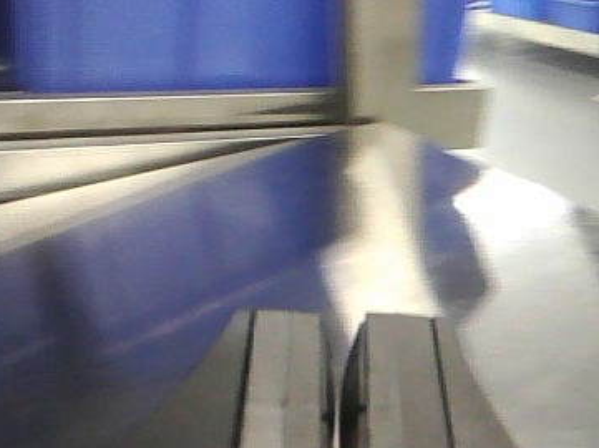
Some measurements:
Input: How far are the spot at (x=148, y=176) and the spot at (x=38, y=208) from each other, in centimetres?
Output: 8.6 cm
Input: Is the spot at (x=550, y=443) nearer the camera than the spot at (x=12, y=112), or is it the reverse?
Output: the spot at (x=550, y=443)
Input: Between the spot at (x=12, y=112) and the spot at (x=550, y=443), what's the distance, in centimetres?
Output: 46.7 cm
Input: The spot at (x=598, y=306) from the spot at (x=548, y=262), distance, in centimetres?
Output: 5.4 cm
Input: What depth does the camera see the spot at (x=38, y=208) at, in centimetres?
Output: 58.5 cm
